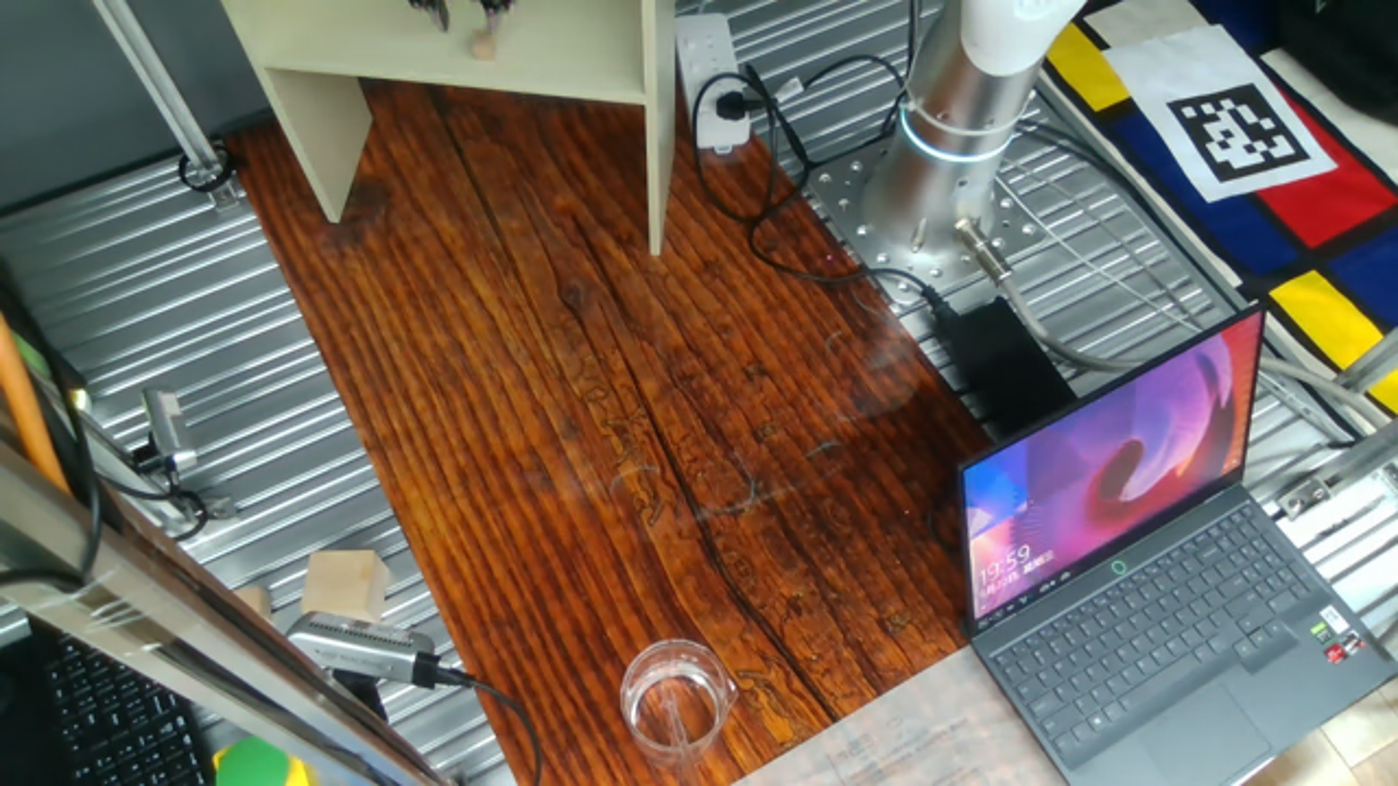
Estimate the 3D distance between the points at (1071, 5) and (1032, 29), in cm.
3.8
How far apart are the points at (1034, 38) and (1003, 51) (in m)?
0.029
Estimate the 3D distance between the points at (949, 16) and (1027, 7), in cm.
8.3
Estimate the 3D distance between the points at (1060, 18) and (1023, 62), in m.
0.055
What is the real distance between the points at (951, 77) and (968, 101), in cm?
3.2
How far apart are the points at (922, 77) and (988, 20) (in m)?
0.127
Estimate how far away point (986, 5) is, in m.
0.890
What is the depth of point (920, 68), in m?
1.029
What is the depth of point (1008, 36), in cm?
92.4
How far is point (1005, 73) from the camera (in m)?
0.971
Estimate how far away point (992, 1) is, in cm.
88.5
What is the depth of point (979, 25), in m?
0.914
